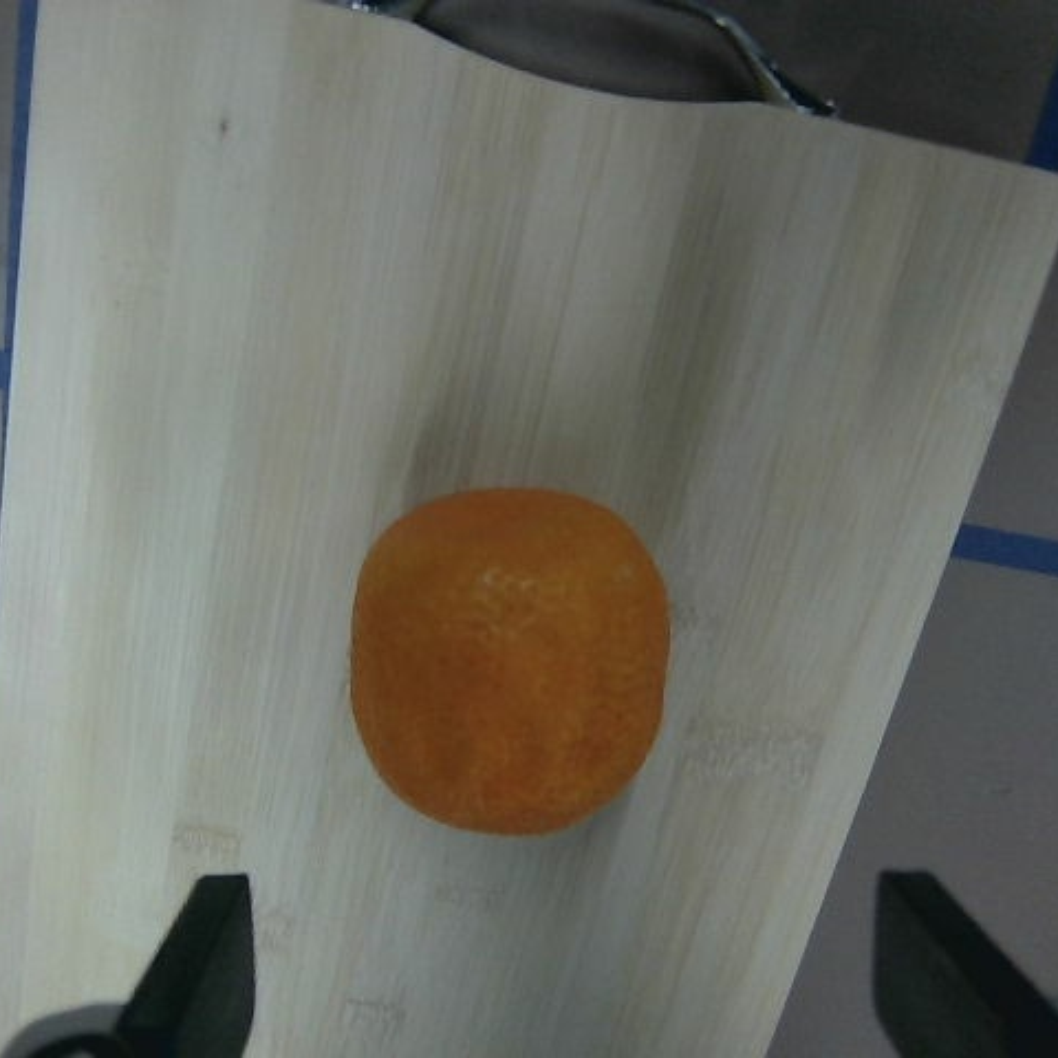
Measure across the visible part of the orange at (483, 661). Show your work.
Real size: about 6.7 cm
Edge pixels: (351, 661), (666, 661)
Apparent size = 666 - 351 = 315 px
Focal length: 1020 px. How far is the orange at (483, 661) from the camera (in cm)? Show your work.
Depth = focal length * real size / apparent size = 1020 * 6.7 / 315 = 21.7 cm
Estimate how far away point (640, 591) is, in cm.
21.4
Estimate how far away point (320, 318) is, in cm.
24.5
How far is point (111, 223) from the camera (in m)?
0.237
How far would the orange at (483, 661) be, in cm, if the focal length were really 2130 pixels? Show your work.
Depth = focal length * real size / apparent size = 2130 * 6.7 / 315 = 45.3 cm
